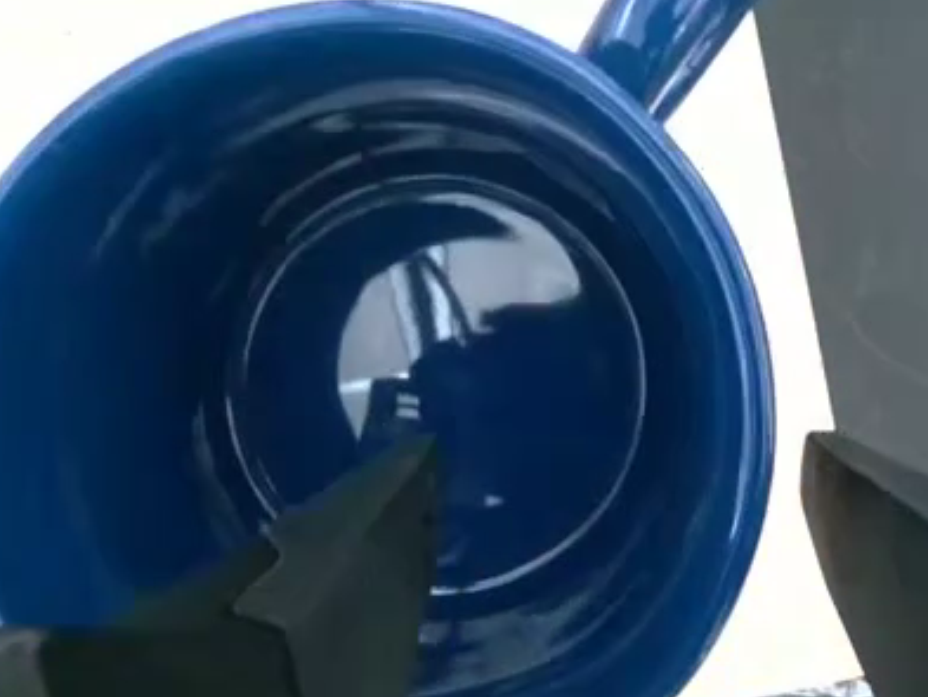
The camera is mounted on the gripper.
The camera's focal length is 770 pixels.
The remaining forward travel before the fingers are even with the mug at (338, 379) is 4.2 centimeters.
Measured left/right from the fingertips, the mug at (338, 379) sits 5.3 centimeters to the left.
